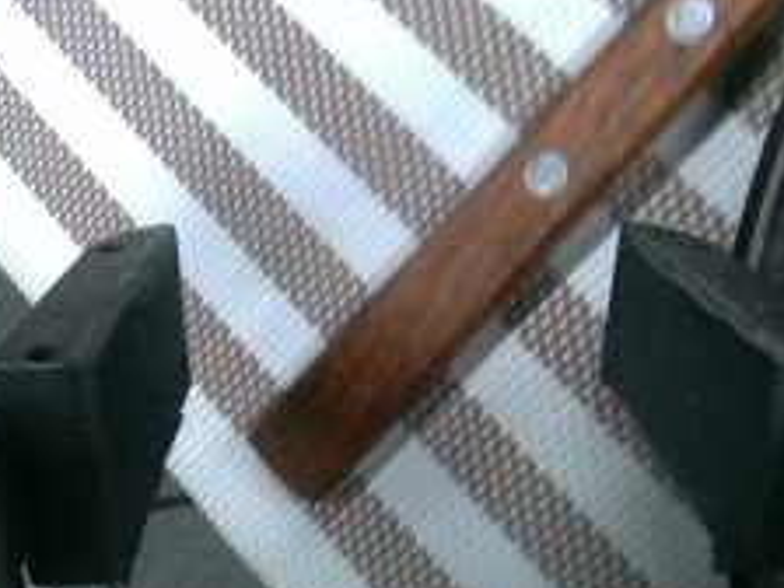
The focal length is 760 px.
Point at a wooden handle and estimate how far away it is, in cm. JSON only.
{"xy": [474, 264], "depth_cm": 11.2}
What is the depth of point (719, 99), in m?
0.112
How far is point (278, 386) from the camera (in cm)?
12.9
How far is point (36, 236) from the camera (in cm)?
14.2
